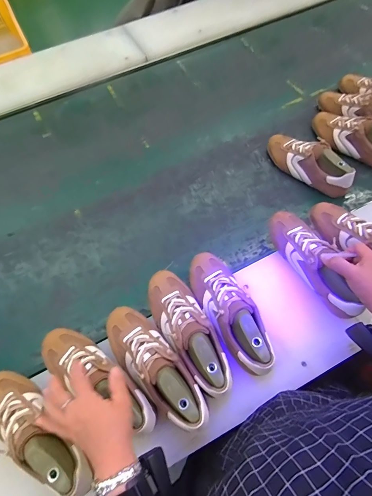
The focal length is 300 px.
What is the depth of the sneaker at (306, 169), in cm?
78.9
